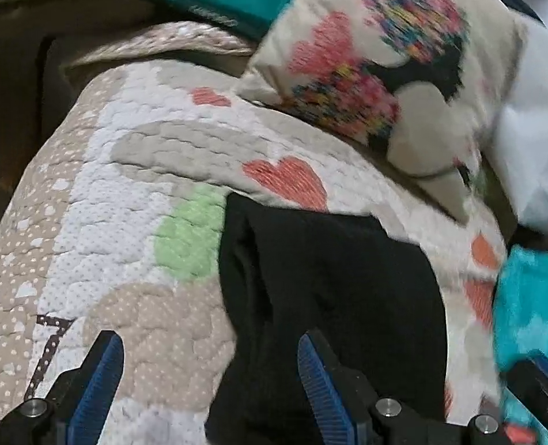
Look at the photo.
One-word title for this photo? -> Laundry
What's the distance between the quilted heart-patterned cover near 109,202 and the black pants near 328,311? -> 0.17 meters
which of point 229,109 and point 140,173 does the camera see from farther away -> point 229,109
What's the distance from my viewpoint to the black pants near 328,311? -> 0.21 meters
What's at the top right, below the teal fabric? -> a floral pillow
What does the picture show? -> A folded black garment lies on a patterned quilt with hearts, near a floral pillow and teal fabric, with gripper fingers at the bottom edge.
Check whether point 125,2 lies at a greater depth than the quilted heart-patterned cover near 109,202. -> yes
